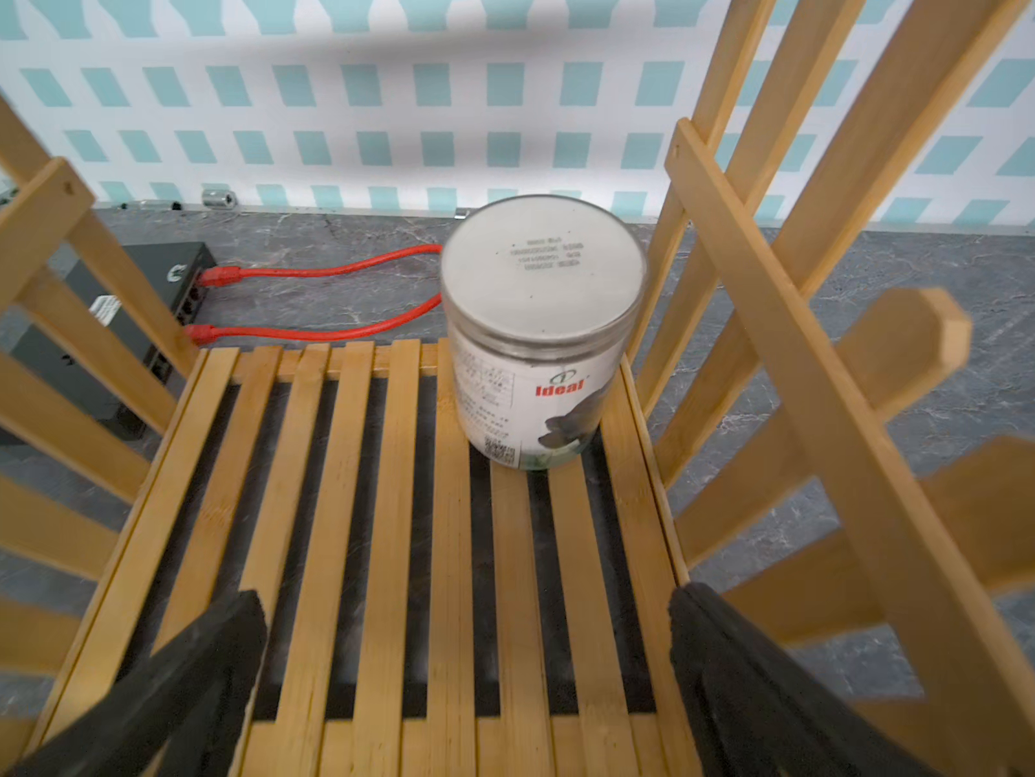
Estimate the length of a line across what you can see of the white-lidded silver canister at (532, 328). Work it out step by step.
True size ≈ 7.7 cm
Edge pixels: (443, 299), (620, 358)
Apparent size = sqrt((620 - 443)^2 + (358 - 299)^2) = 187 px
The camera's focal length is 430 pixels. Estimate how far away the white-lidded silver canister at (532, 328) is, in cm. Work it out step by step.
Distance = focal length * true size / apparent size = 430 * 7.7 / 187 = 17.7 cm
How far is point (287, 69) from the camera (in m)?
0.370
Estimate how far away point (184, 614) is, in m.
0.204
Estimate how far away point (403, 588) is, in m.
0.206
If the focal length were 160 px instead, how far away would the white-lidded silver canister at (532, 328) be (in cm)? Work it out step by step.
Distance = focal length * true size / apparent size = 160 * 7.7 / 187 = 6.6 cm
